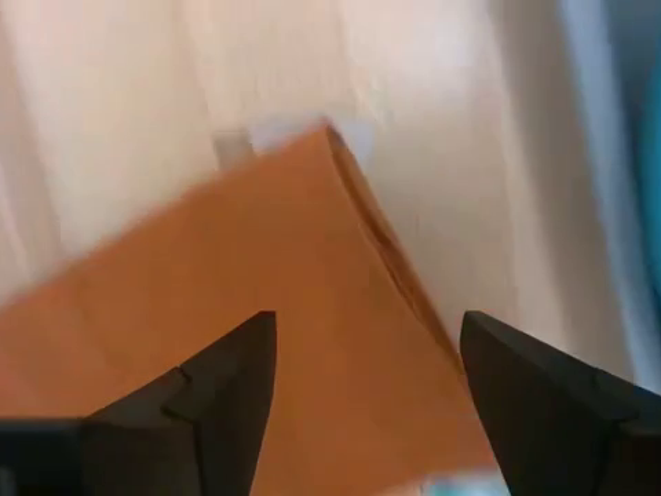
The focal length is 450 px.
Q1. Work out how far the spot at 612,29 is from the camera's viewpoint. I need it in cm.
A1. 13.1

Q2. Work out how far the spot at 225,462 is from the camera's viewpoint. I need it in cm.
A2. 6.9

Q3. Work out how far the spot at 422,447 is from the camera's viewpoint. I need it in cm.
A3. 14.7

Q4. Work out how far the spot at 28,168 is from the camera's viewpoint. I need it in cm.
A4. 13.8

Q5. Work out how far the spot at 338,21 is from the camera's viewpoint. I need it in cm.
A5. 13.2

